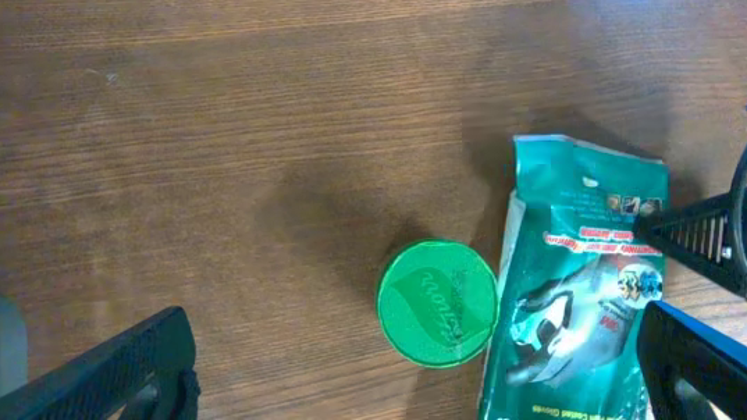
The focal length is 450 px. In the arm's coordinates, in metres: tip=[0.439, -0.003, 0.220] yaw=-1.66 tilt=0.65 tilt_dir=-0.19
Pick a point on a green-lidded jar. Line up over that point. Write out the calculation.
Green-lidded jar: pixel (437, 295)
Spot straight below the gripper: (392, 286)
Offset right in the picture ≈ 0.025 m
Offset up in the picture ≈ -0.005 m
Picture right, in the arm's axes = (cos(yaw), sin(yaw)) = (cos(-1.66), sin(-1.66)) = (-0.089, -0.996)
Picture up, in the arm's axes = (-sin(yaw), cos(yaw)) = (0.996, -0.089)
Move = offset right * picture right + offset up * picture up = 0.025 * (-0.089, -0.996) + (-0.005) * (0.996, -0.089) = (-0.007, -0.024) m
Goal = tip + move = (0.439, -0.003) + (-0.007, -0.024) = (0.432, -0.027) m
Length of the move = sqrt((-0.007)^2 + (-0.024)^2) = 0.025 m
Lined up to begin with (within 0.02 m)? 0.025 >= 0.02, so no
